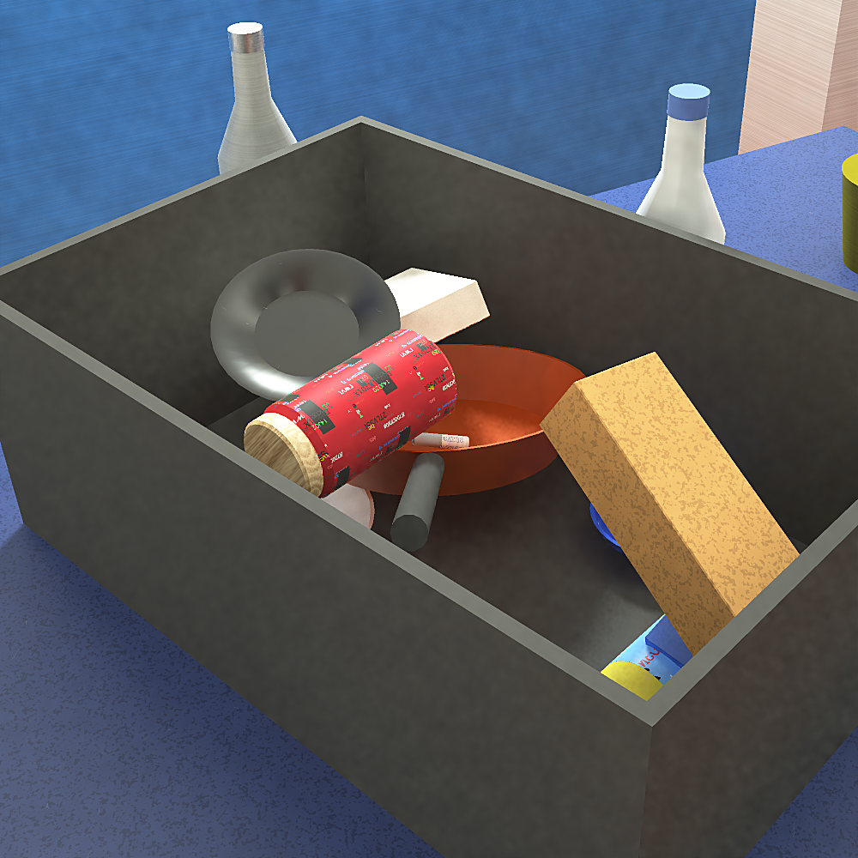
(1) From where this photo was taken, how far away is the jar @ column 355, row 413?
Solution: about 82.7 centimeters
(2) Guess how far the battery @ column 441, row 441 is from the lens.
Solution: about 97.9 centimeters
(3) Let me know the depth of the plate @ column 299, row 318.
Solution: about 96.7 centimeters
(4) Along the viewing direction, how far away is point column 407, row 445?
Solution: about 100.5 centimeters
